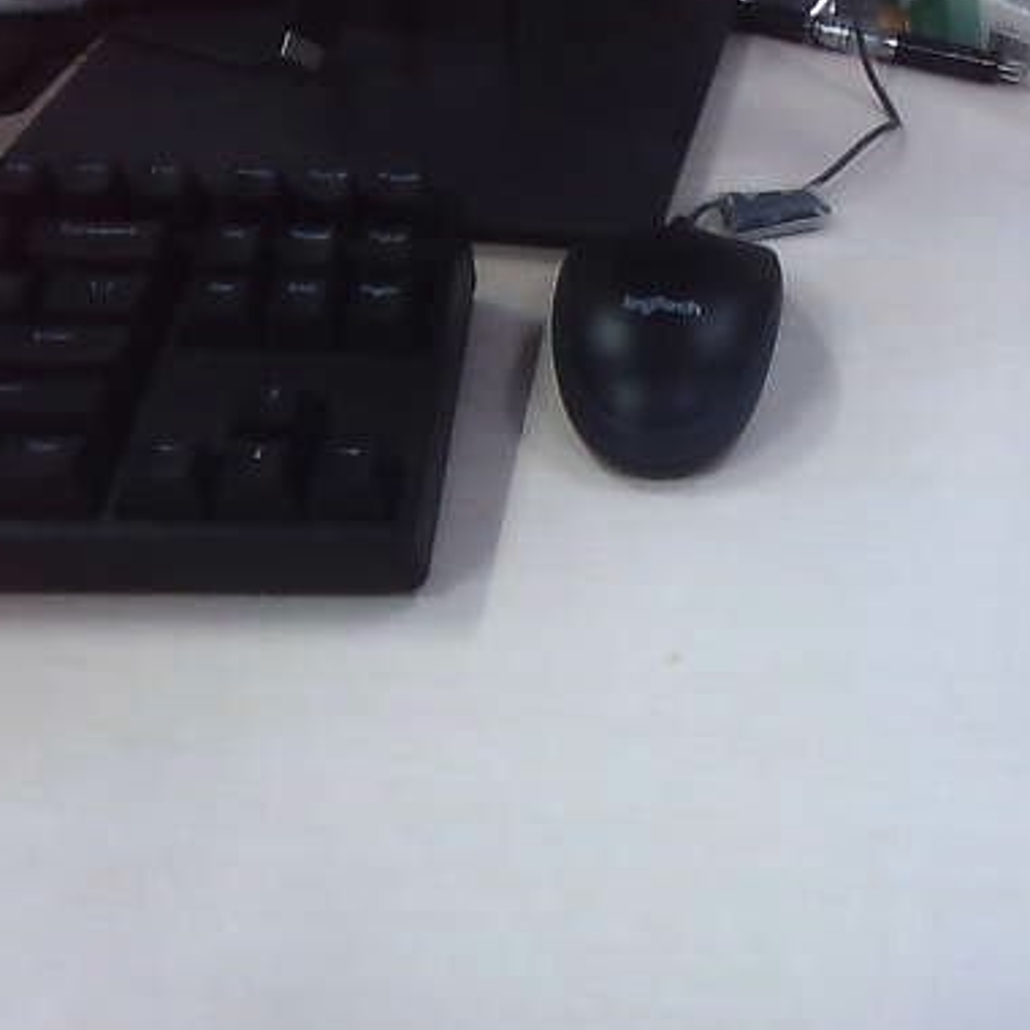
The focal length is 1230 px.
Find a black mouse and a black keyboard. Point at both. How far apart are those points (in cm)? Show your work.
Black mouse: pixel (665, 315), depth: about 31.5 cm
Black keyboard: pixel (93, 372), depth: about 28.5 cm
Gap in the image plane: about 13.3 cm
Depth gap = 31.5 - 28.5 = 3.0 cm
Total distance = sqrt(gap in the image plane^2 + depth gap^2) = sqrt(13.3^2 + 3.0^2) = 13.6 cm
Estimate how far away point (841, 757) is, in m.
0.26
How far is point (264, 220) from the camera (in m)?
0.33
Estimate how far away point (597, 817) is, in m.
0.24
